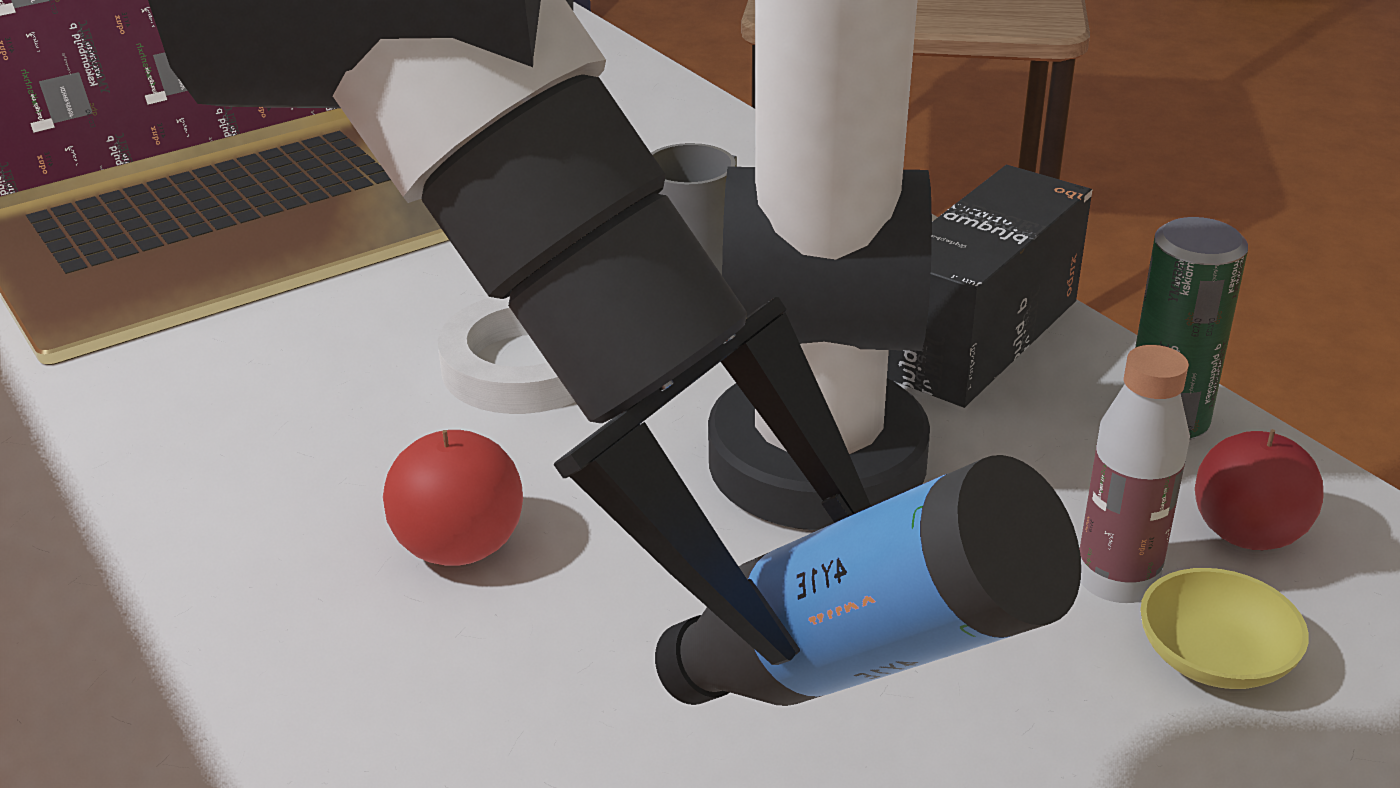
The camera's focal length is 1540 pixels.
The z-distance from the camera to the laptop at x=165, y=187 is 124.3 cm.
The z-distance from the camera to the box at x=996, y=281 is 96.5 cm.
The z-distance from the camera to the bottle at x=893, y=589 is 44.8 cm.
